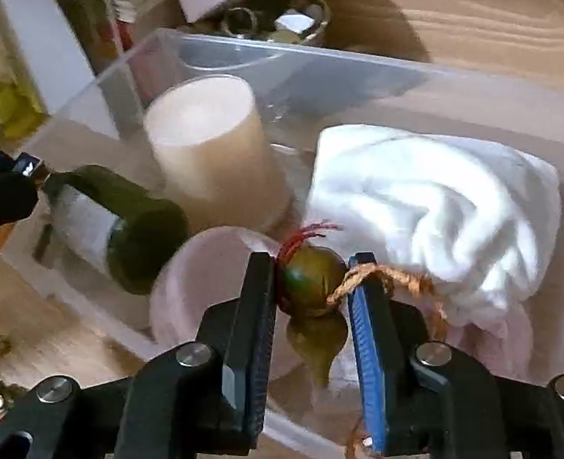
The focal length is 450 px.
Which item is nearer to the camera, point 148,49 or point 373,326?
point 373,326

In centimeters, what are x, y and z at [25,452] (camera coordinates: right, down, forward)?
(-4.4, 4.1, 6.3)

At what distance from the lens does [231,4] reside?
0.256m

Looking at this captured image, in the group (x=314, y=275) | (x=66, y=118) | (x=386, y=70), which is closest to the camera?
(x=314, y=275)

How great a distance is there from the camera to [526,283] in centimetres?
12.4

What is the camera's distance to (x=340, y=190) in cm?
15.7

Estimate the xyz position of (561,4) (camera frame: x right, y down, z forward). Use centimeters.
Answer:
(17.1, -13.2, 21.2)

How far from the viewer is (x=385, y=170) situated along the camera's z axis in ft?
0.506

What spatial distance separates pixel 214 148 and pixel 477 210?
0.110 metres

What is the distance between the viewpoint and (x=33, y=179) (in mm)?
162

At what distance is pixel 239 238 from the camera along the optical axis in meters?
0.169

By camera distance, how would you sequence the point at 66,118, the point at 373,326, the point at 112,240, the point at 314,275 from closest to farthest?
the point at 373,326 → the point at 314,275 → the point at 112,240 → the point at 66,118

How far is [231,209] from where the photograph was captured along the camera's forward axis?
0.690ft

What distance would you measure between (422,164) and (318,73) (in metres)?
0.090

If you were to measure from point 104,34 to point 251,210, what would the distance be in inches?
6.78

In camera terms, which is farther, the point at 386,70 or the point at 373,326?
the point at 386,70

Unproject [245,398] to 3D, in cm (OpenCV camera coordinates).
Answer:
(-0.7, 3.1, 7.9)

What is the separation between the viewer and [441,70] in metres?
0.176

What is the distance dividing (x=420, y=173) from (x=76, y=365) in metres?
0.188

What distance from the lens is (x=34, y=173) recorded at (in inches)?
6.52

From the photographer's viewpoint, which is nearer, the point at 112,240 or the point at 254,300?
the point at 254,300

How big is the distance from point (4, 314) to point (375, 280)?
0.237 m

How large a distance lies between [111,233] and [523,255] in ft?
0.457
